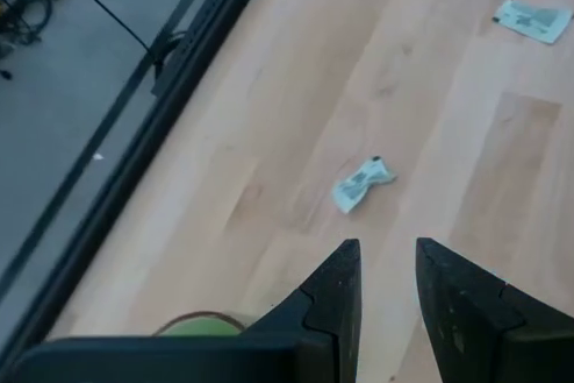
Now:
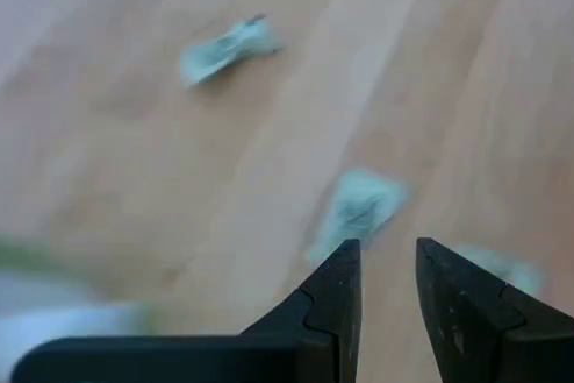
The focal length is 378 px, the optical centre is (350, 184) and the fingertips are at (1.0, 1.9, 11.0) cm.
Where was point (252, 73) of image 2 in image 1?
[379, 199]
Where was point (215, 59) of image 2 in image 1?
[354, 193]
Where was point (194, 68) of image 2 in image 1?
[342, 199]
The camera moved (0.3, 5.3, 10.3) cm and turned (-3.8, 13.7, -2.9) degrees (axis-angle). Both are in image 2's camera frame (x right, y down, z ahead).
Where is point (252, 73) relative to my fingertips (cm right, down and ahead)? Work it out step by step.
Match in image 1: (379, 199)
Lens distortion: small
Without the rotation = (379, 199) rotated by (3.8, -13.7, 2.9) degrees = (288, 173)
Shift in y = 173 - 73 = 100 px
Pixels from centre = 173 - 184 = -11 px
Depth = (focal length * move down - pixels from centre * move ahead) / shift = (378 * 5.3 - (-11) * 10.3) / 100 = (2003.4 - (-113.3)) / 100 = 2116.7 / 100 = 21.2 cm
Right of the camera = (x - centre x) * depth / focal length = (252 - 350) * 21.2 / 378 = -5.5 cm
Down from the camera = (y - centre y) * depth / focal length = (73 - 184) * 21.2 / 378 = -6.2 cm
Offset = (right, down, depth) - fingertips = (-5.5, -6.2, 21.2) - (1.0, 1.9, 11.0) = (-6.5, -8.1, 10.2) cm
Is that point where the fingertips would close? no
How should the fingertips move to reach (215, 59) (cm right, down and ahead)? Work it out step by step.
Match in image 1: (354, 193)
Lens distortion: small
Without the rotation = (354, 193) rotated by (3.8, -13.7, 2.9) degrees = (262, 166)
Shift in y = 166 - 59 = 107 px
Pixels from centre = 166 - 184 = -18 px
Depth = (focal length * move down - pixels from centre * move ahead) / shift = (378 * 5.3 - (-18) * 10.3) / 107 = (2003.4 - (-185.4)) / 107 = 2188.8 / 107 = 20.5 cm
Right of the camera = (x - centre x) * depth / focal length = (215 - 350) * 20.5 / 378 = -7.3 cm
Down from the camera = (y - centre y) * depth / focal length = (59 - 184) * 20.5 / 378 = -6.8 cm
Offset = (right, down, depth) - fingertips = (-7.3, -6.8, 20.5) - (1.0, 1.9, 11.0) = (-8.3, -8.7, 9.5) cm
Is that point where the fingertips would close? no
